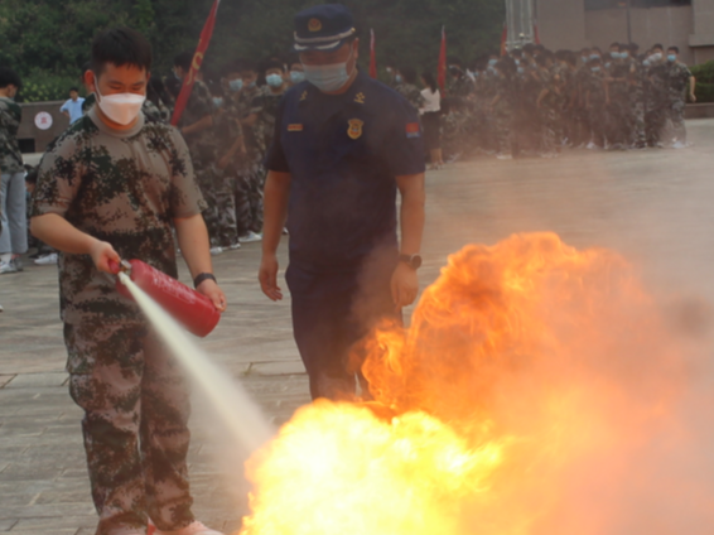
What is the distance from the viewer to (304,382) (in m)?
8.42

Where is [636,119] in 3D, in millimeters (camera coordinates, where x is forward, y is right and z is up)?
(27459, 5297, 2810)

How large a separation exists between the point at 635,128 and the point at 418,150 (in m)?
22.9

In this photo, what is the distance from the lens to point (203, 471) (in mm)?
6503

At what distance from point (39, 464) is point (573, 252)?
3561 mm

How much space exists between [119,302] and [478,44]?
56677 millimetres

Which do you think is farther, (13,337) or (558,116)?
(558,116)

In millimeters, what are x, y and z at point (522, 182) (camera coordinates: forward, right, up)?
(21405, 2466, 1266)

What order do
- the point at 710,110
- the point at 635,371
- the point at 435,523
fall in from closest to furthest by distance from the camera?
the point at 435,523 < the point at 635,371 < the point at 710,110

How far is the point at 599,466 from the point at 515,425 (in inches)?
10.9

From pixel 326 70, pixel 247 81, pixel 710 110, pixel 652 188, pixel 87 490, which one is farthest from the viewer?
pixel 710 110

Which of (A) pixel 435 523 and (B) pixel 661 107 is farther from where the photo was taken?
(B) pixel 661 107

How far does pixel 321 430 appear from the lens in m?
3.88

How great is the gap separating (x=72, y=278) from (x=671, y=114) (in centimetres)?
2362

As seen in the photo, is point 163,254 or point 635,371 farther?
point 163,254

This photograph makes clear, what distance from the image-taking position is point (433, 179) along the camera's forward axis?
2367cm

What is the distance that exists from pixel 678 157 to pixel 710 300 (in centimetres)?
1615

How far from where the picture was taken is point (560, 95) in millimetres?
27417

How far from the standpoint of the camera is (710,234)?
1364cm

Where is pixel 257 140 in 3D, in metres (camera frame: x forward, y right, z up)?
(16.60, -1.16, 1.48)

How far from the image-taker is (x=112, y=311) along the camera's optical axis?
5.07 meters

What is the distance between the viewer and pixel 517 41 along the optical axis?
160 feet

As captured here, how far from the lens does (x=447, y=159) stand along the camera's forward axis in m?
28.9
